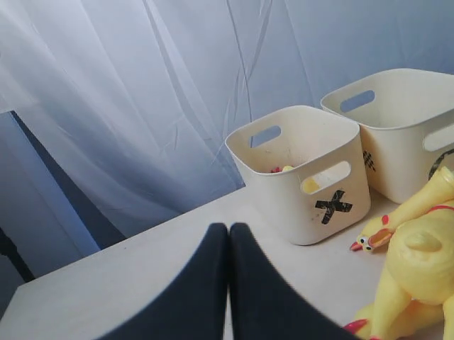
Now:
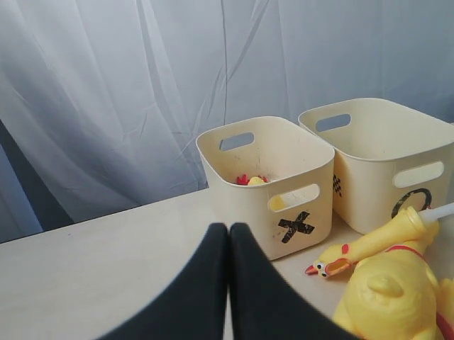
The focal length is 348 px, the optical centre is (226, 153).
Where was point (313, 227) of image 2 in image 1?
[351, 205]
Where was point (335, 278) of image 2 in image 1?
[381, 250]
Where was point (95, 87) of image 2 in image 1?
[127, 110]
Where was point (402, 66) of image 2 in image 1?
[421, 32]
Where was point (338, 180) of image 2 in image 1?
[368, 155]
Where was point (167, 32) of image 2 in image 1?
[182, 47]
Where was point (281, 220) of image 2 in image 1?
[318, 202]
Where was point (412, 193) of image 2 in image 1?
[446, 155]
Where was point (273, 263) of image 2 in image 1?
[317, 245]
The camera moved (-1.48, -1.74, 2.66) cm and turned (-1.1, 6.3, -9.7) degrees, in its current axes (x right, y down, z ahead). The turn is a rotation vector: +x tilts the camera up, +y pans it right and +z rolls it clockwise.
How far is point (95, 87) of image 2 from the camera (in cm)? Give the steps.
Match in image 1: (127, 110)
Lens distortion: small
With the camera's turn undone = (127, 110) rotated by (1.1, -6.3, 9.7) degrees = (94, 81)
Shift in y = 81 - 87 = -6 px, too small to triangulate
Depth by eye ~ 77.4 cm
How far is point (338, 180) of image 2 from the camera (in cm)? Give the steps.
Match in image 1: (368, 155)
Lens distortion: small
With the camera's turn undone = (368, 155) rotated by (1.1, -6.3, 9.7) degrees = (324, 168)
Shift in x = 324 - 338 = -14 px
Pixels from centre = 324 - 226 = 98 px
Depth = (focal length * move right - pixels from centre * move ahead) / shift = (348 * (-1.48) - 98 * 2.66) / (-14) = (-515.04 - 260.68) / (-14) = -775.72 / (-14) = 55.4 cm
